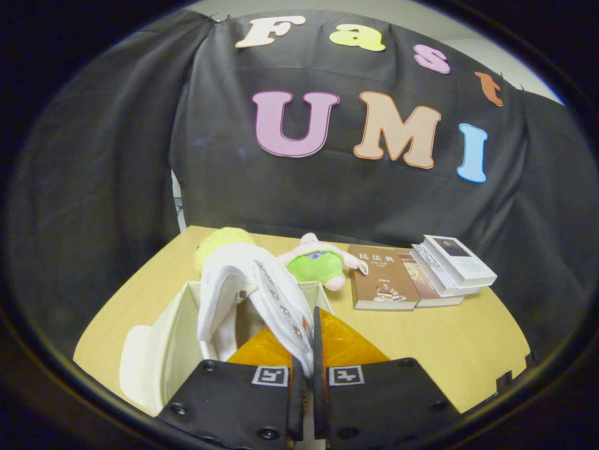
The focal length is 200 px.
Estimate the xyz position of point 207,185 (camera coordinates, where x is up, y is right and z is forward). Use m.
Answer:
(0.204, -0.417, 0.848)

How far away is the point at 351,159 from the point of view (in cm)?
75.0

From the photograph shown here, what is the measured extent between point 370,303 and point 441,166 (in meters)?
0.729

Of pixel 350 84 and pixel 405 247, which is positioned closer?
pixel 350 84

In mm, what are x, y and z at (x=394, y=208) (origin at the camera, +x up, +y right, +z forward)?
(85, 405, 813)

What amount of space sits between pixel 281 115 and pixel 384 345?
902mm

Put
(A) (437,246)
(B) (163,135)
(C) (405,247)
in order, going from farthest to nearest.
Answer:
(C) (405,247), (B) (163,135), (A) (437,246)

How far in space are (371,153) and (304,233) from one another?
0.485 metres

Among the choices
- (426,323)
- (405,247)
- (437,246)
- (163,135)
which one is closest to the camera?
(426,323)

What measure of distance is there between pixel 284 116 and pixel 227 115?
243mm

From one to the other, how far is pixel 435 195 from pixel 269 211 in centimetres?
74.2

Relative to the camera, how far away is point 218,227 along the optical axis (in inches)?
36.67

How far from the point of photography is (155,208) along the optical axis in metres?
0.754

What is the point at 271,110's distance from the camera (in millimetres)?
687

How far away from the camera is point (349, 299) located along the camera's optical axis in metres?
0.473

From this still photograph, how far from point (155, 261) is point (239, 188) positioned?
485 millimetres

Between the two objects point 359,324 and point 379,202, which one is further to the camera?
point 379,202

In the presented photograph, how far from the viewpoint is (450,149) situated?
65.7 cm

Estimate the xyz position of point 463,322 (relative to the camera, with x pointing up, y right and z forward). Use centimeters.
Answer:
(-30.7, 45.1, 36.2)

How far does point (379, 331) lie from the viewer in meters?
0.375

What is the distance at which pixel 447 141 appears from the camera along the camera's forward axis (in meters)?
0.644

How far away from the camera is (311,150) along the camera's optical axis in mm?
752
